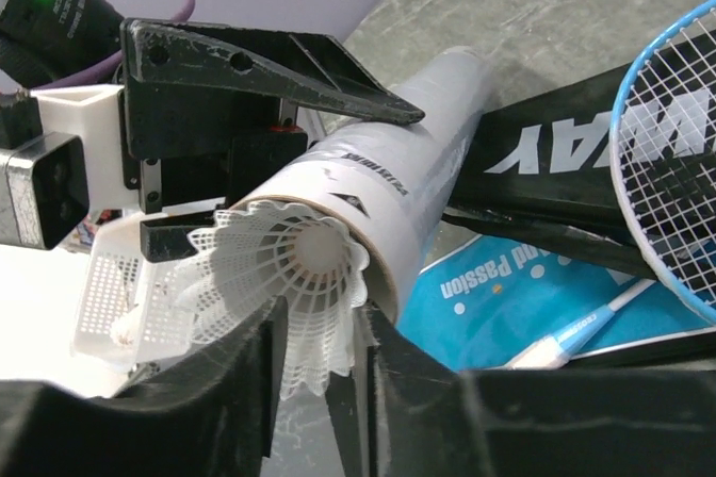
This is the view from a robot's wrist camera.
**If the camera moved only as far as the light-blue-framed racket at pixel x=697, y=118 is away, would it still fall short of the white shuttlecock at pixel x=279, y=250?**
no

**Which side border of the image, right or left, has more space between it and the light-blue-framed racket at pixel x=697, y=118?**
left

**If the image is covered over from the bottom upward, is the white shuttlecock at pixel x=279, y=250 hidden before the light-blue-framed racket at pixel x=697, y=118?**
yes

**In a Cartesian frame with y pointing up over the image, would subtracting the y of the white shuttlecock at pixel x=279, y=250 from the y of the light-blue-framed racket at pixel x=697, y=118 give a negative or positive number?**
positive

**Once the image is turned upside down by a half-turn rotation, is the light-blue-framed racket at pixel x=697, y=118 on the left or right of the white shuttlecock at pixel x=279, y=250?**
left

